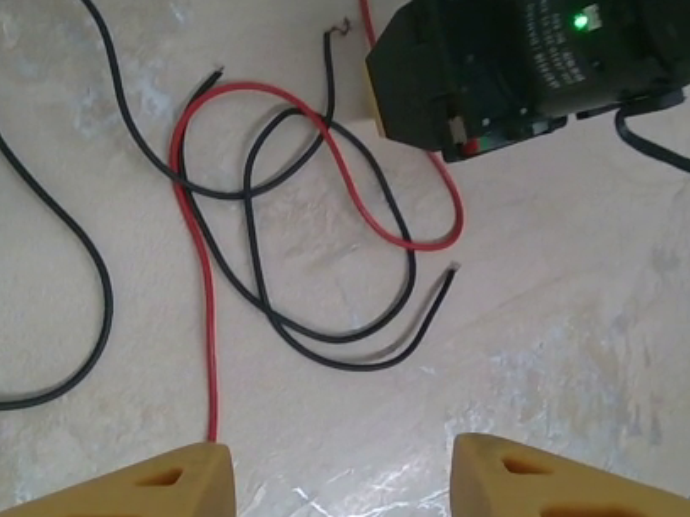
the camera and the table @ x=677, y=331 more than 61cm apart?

Nope.

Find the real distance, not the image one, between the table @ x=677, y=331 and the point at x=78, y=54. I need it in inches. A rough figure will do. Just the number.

14

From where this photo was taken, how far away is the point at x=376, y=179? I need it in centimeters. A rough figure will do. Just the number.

32

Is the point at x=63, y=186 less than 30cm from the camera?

Yep.

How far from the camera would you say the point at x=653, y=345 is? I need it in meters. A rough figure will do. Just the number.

0.39

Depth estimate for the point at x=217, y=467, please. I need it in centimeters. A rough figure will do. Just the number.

8

